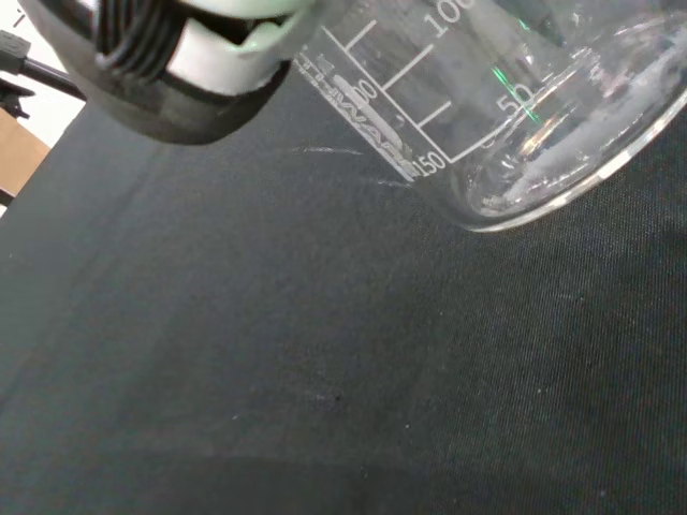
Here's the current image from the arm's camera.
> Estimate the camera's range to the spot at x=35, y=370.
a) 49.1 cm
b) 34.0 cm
b
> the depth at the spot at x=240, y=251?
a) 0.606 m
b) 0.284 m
b
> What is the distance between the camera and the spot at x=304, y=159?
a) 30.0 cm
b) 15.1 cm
a
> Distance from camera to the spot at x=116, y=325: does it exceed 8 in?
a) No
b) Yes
b
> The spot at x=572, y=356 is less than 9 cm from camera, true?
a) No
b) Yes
a
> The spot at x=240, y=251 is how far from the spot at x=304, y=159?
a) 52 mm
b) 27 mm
a
